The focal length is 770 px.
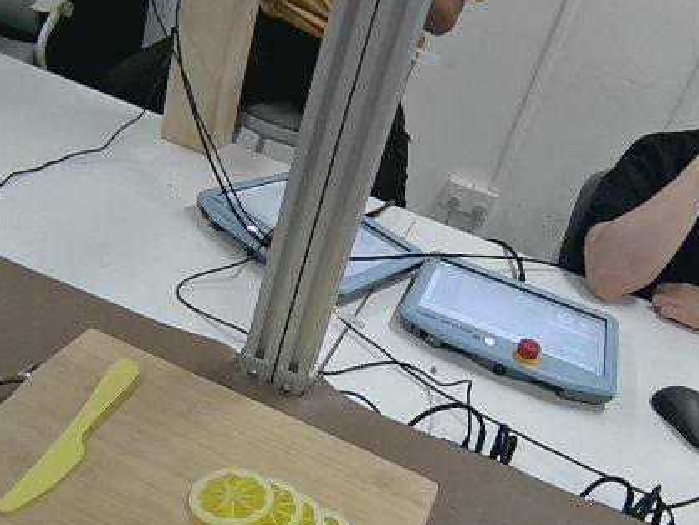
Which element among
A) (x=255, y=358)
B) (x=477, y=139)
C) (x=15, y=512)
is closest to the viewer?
(x=15, y=512)

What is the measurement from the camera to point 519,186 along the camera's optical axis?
8.376 feet

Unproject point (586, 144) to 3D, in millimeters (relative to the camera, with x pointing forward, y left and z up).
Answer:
(2436, -740, 368)

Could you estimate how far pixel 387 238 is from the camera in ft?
3.86

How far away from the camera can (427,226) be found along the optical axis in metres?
1.28

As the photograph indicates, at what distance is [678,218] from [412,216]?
0.42 metres

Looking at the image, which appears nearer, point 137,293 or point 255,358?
point 255,358

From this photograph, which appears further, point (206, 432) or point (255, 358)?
point (255, 358)

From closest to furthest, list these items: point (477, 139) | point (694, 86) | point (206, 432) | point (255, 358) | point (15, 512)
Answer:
point (15, 512) → point (206, 432) → point (255, 358) → point (694, 86) → point (477, 139)

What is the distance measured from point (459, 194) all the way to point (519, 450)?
179.9 cm

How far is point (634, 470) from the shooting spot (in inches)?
35.12

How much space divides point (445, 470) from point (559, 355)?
1.344 feet

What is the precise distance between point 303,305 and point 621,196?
0.84 metres

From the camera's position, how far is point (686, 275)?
131.0cm

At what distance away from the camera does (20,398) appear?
0.58 m

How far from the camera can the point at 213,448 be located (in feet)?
1.93

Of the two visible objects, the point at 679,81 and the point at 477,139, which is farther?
the point at 477,139

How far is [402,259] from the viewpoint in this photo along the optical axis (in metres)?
1.13

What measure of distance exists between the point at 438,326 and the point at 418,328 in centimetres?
2.8

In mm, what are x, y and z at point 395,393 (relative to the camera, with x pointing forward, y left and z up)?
(902, -54, -155)

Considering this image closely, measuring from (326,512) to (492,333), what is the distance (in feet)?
1.69

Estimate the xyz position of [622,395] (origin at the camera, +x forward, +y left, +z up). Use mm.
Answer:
(1028, -367, -179)

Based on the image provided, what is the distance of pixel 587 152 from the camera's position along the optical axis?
8.019ft
